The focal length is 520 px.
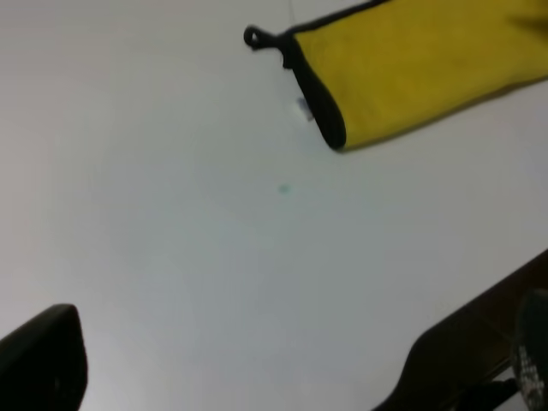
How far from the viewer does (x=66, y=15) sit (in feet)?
1.962

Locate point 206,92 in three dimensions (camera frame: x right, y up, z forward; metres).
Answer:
(-0.076, 0.122, 0.548)

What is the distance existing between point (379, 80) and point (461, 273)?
0.644 ft

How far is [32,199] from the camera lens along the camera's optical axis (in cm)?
47.7

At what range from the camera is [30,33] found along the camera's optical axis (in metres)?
0.583

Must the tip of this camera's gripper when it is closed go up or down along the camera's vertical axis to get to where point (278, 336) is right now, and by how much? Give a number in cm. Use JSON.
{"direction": "down", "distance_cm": 7.3}

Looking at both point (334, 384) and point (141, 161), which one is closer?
point (334, 384)

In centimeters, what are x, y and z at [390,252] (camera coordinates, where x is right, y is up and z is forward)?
(10.0, -3.9, 46.2)

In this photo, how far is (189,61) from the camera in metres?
0.568

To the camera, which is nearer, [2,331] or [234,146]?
[2,331]

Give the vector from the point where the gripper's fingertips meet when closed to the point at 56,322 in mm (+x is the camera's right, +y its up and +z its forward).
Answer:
(-50, 6, -13)

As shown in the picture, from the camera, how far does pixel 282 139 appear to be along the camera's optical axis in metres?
0.521

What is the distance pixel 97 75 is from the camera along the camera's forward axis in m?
0.553

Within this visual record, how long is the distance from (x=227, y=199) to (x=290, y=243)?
0.074m

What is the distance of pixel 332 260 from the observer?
1.497ft

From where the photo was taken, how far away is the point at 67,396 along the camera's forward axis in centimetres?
11.5

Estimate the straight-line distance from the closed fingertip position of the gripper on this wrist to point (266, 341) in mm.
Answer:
306

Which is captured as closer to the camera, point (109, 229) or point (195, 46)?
point (109, 229)

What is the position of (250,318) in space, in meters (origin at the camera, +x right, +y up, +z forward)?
(-0.023, -0.091, 0.429)

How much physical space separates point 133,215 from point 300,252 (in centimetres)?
15.6

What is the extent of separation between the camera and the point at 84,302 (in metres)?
0.433

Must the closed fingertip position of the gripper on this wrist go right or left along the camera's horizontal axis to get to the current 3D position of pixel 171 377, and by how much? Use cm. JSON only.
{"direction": "left", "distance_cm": 8.6}

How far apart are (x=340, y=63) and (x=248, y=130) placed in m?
0.111

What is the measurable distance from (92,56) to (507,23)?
437mm

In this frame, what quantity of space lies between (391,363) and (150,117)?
328mm
